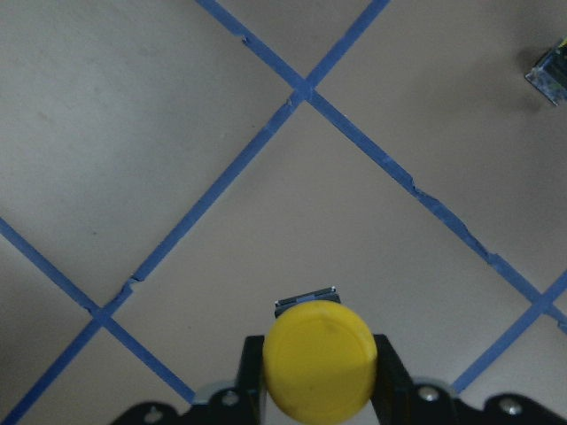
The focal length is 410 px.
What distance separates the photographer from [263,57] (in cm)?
30.9

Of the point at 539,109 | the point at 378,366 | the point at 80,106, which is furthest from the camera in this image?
the point at 80,106

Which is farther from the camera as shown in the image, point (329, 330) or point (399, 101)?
point (399, 101)

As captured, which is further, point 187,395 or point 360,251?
point 187,395

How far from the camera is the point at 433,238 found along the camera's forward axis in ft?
1.025

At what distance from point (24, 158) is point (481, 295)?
1.231ft

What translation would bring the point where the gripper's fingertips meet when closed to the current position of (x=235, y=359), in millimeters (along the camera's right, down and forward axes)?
(-52, 61, 174)

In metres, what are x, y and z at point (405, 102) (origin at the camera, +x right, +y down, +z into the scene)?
(0.089, -0.083, 0.304)

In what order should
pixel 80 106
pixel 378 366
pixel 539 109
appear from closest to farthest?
pixel 378 366 → pixel 539 109 → pixel 80 106

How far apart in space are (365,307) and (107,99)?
25.9 cm

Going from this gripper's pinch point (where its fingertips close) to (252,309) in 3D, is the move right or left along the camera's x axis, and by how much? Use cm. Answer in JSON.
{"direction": "left", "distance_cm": 3.7}

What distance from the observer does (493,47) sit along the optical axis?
0.965 feet

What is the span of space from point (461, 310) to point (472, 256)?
43 mm

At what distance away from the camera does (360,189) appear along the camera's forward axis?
313mm

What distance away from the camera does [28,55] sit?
0.322m

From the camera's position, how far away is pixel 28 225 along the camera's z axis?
334 mm

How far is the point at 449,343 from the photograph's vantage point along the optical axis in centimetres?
31.9

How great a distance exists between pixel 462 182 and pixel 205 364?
0.247m

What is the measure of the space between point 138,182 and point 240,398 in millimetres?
248

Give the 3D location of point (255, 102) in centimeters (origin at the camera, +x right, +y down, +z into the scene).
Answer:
(-2.2, -8.5, 31.2)

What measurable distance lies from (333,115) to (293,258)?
0.114m

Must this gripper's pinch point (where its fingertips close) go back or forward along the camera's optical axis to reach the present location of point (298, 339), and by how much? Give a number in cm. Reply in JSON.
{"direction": "back", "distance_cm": 2.2}

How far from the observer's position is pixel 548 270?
12.09 inches

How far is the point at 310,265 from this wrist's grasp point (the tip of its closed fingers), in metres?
0.163

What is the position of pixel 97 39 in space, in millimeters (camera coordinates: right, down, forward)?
(-145, -135, 317)

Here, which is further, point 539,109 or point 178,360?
point 178,360

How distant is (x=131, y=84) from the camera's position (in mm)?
318
